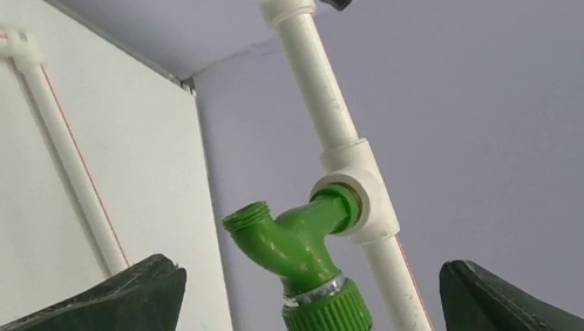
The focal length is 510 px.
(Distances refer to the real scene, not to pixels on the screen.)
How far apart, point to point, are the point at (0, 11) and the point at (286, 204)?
47.0cm

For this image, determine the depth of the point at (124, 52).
88.8cm

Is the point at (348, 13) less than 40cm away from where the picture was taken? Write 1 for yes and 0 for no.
0

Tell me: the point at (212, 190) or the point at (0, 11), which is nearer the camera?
the point at (0, 11)

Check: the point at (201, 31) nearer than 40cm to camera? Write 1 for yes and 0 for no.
0

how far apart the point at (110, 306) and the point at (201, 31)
86.0cm

